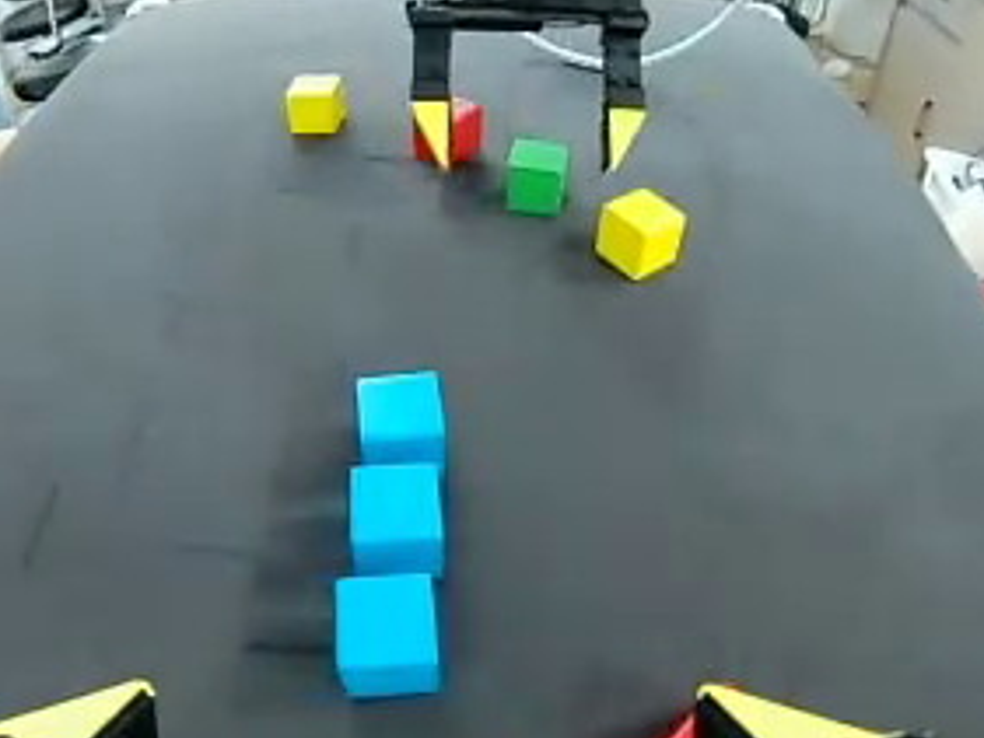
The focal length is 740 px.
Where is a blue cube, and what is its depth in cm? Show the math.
Position in the image: (383, 613)
Endpoints: (337, 636), (435, 636)
Size in pixels = 435 - 337 = 98 px
True size ≈ 2.9 cm
Depth = focal length · true size / size in pixels = 740 · 2.9 / 98 = 21.9 cm
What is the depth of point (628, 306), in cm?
34.3
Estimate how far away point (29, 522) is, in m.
0.28
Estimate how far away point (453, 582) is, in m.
0.26
